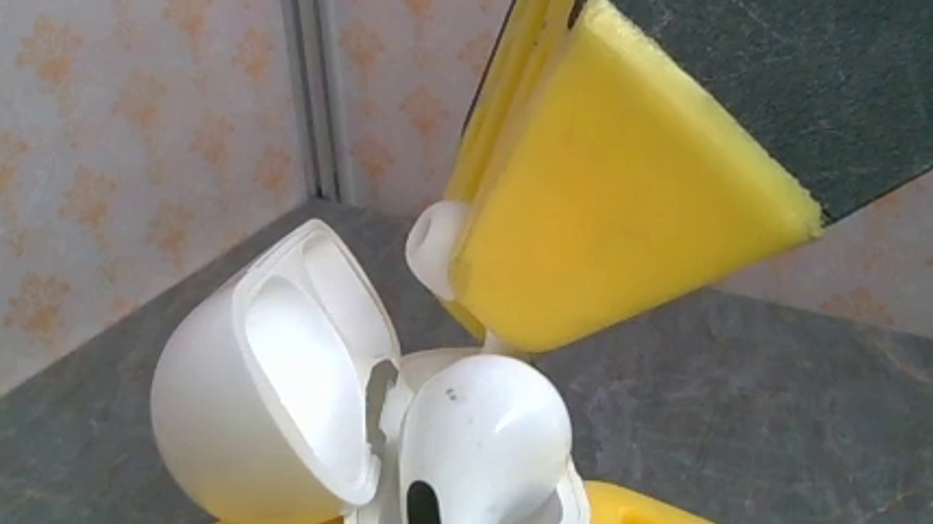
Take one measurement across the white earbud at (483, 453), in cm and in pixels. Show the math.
True size ≈ 1.5 cm
Endpoints: (401, 453), (568, 453)
Size in pixels = 568 - 401 = 167 px
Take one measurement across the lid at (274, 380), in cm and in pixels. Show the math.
True size ≈ 2.1 cm
Endpoints: (209, 300), (371, 499)
Size in pixels = √((371 - 209)² + (499 - 300)²) = 257 px
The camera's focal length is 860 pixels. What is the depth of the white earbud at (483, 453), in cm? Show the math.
Depth = focal length × true size / size in pixels = 860 × 1.5 / 167 = 7.7 cm
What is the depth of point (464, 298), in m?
0.102
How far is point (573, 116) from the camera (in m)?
0.090
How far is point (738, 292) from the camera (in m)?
0.767
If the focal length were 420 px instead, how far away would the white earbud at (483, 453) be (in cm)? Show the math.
Depth = focal length × true size / size in pixels = 420 × 1.5 / 167 = 3.8 cm
